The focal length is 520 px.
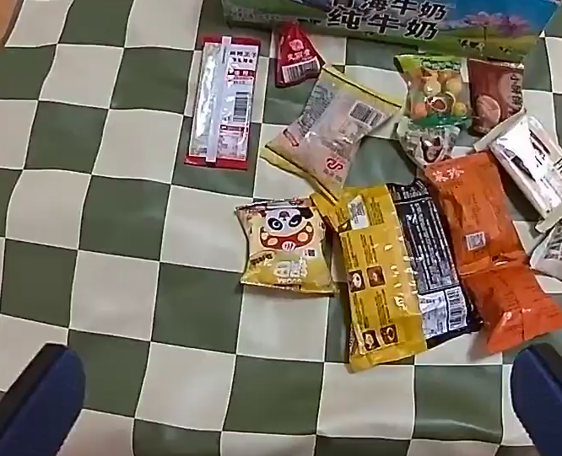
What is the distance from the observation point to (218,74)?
48.8cm

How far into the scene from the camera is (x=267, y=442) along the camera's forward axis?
413mm

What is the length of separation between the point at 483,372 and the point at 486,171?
0.625 feet

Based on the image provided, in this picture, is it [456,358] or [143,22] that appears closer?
[456,358]

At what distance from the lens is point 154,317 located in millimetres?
433

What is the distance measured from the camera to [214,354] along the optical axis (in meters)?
0.430

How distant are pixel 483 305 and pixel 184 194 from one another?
0.283 m

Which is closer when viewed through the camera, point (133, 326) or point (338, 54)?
point (133, 326)

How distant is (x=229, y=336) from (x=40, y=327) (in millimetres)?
168

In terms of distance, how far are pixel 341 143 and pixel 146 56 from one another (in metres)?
0.214

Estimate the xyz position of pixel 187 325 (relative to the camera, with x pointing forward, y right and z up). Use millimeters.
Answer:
(435, -79, -84)

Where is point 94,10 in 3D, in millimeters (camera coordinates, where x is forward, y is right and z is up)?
(505, -205, 234)

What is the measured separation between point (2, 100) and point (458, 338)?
1.627ft

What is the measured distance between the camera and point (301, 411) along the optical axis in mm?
417

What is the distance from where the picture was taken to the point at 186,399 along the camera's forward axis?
42.0 cm

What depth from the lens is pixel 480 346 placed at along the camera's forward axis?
0.426 meters

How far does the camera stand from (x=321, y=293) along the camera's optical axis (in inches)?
17.55

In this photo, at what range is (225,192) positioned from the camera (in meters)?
0.470

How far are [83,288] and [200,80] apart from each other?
225 millimetres

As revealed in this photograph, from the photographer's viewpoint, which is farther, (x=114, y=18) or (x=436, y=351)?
(x=114, y=18)

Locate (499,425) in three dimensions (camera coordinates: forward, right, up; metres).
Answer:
(0.398, 0.187, -0.174)
